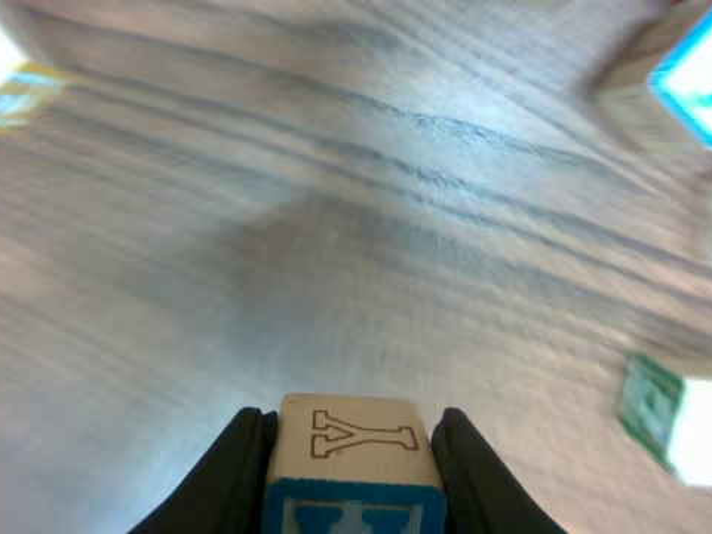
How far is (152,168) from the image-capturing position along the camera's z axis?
6.19 inches

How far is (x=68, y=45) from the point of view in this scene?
5.82 inches

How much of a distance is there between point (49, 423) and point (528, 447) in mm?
182

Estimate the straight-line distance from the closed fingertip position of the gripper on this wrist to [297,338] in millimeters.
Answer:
80

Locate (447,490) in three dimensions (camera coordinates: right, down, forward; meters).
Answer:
(0.013, 0.032, 0.069)

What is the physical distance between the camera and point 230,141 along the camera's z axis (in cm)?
15.7

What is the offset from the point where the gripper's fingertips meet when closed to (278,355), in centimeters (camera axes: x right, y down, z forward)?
(-2.4, -0.2, 7.9)

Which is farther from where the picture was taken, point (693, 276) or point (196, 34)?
point (693, 276)

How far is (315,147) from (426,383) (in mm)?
94

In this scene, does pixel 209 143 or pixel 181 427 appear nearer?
pixel 209 143

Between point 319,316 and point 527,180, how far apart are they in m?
0.09

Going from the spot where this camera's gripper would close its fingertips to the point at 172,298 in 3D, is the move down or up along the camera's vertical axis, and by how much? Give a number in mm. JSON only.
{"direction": "up", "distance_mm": 23}

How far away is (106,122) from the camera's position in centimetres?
15.3

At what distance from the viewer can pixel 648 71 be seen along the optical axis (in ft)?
0.43

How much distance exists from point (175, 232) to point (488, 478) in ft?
0.43

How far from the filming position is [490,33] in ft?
0.50

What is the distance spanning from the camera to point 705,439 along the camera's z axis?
15.6 centimetres

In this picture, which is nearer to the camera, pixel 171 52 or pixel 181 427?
pixel 171 52

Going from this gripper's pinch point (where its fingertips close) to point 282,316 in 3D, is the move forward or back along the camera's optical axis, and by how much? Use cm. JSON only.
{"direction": "forward", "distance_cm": 7.6}

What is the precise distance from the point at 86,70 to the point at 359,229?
0.333ft

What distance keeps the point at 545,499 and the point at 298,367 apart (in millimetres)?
113

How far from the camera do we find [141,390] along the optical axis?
174 mm

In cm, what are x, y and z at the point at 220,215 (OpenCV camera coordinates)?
(-4.6, -1.7, 16.2)

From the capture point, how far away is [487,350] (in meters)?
0.18

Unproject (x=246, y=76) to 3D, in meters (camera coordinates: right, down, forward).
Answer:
(-0.035, -0.061, 0.153)
